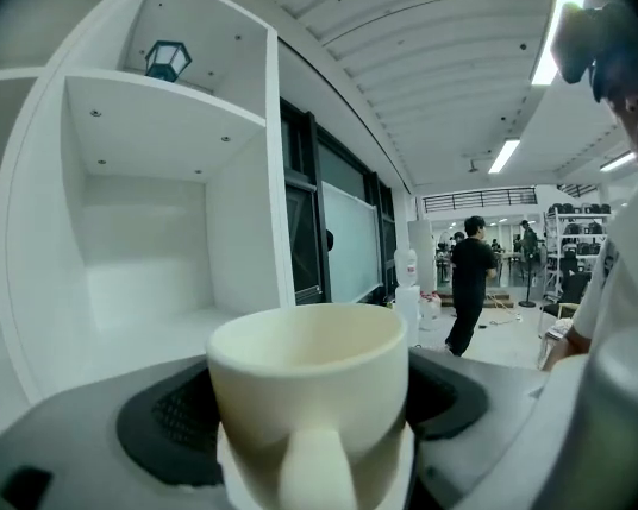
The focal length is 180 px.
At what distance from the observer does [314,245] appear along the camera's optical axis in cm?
134.6

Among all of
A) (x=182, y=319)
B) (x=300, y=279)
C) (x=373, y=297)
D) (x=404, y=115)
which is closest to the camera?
(x=182, y=319)

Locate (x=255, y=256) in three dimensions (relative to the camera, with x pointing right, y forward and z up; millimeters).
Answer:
(-93, 253, -1)

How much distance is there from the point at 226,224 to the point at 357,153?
2.39 metres

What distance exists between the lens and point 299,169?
1.40m

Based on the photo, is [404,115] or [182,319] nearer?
[182,319]

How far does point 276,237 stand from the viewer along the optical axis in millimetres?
234

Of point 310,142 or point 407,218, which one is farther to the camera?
point 407,218

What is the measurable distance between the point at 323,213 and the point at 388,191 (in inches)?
108.35

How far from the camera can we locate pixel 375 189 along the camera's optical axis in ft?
9.02

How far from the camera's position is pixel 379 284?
2746mm

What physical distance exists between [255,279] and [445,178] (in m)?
4.82

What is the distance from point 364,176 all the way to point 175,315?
295.8cm

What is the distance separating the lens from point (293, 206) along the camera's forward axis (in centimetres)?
129.2

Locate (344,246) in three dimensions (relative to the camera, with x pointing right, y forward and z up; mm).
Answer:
(274, 1913, 90)

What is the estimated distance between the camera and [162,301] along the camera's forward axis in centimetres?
27.7

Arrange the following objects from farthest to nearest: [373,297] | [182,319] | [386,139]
[373,297] → [386,139] → [182,319]

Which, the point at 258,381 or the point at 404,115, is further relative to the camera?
the point at 404,115

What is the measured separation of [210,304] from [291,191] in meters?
1.04

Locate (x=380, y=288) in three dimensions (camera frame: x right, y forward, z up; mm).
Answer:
(990, 2796, -528)

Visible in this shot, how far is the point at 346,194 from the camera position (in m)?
2.00

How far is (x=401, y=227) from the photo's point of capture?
344.8 centimetres

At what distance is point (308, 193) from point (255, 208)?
1163mm
